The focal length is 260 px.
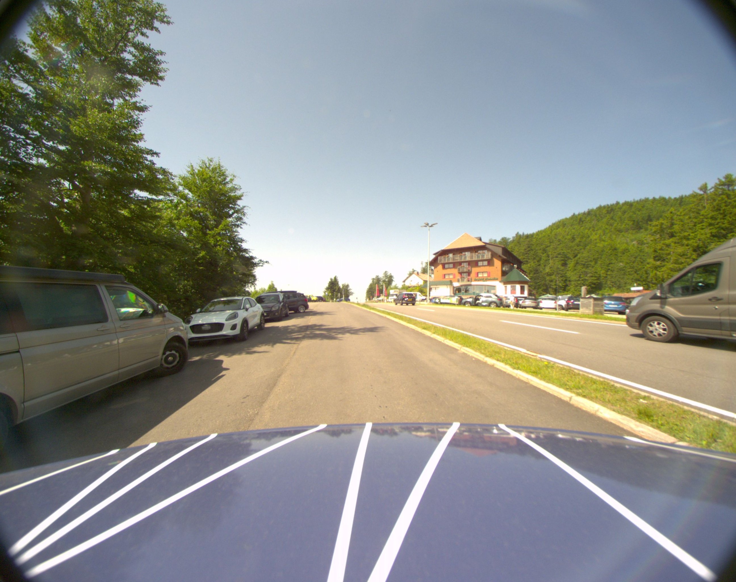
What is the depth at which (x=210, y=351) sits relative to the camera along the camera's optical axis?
812cm

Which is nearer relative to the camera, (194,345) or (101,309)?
(101,309)

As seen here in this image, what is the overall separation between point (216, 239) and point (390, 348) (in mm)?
11505

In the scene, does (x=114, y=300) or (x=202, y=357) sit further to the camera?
(x=202, y=357)

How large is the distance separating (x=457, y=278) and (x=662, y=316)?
6787cm

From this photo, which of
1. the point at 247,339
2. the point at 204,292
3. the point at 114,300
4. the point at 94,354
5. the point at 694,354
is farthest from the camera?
the point at 204,292

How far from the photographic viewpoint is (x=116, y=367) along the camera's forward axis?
3.99 metres

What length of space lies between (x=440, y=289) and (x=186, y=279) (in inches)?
2675

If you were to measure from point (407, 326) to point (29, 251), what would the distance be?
10.6m

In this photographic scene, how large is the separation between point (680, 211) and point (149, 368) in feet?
253

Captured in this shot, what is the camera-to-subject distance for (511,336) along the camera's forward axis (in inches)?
342

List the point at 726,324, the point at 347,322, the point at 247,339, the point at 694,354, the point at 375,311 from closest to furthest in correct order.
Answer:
the point at 726,324, the point at 694,354, the point at 247,339, the point at 347,322, the point at 375,311

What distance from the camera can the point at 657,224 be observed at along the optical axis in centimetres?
5043

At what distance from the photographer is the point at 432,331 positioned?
924cm

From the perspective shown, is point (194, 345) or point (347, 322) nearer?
point (194, 345)

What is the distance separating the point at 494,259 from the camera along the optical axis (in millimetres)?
66469

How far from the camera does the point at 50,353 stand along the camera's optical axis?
10.2ft

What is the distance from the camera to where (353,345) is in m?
7.81

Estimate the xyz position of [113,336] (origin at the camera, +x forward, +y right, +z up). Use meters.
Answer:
(4.01, -3.97, -0.66)

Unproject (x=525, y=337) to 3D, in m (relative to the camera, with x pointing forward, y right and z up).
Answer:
(8.40, 5.07, -1.42)

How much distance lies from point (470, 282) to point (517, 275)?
11.4 metres

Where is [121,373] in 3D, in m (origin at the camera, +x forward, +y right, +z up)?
(4.05, -3.88, -1.24)

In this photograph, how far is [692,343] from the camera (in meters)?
6.05
